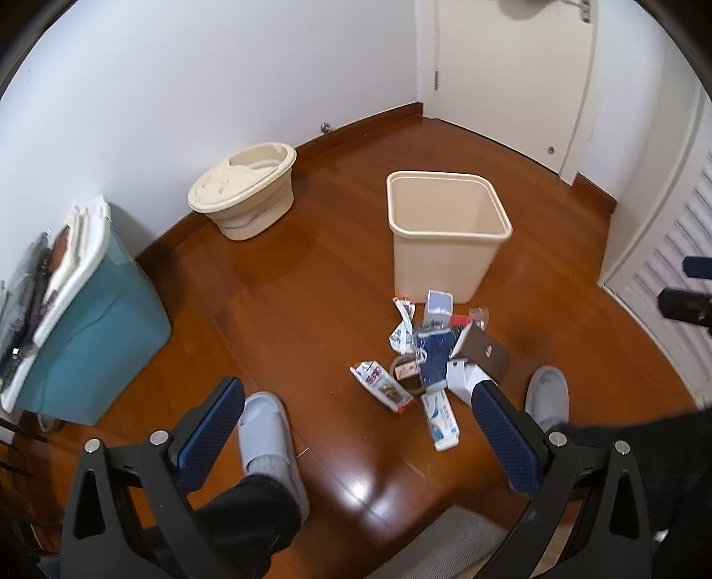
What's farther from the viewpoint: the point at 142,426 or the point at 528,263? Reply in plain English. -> The more distant is the point at 528,263.
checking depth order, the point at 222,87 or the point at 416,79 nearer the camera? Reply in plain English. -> Closer: the point at 222,87
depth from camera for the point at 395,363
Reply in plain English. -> Depth: 58.7 centimetres.
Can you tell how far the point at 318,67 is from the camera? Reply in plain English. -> It's about 79.7 centimetres away.
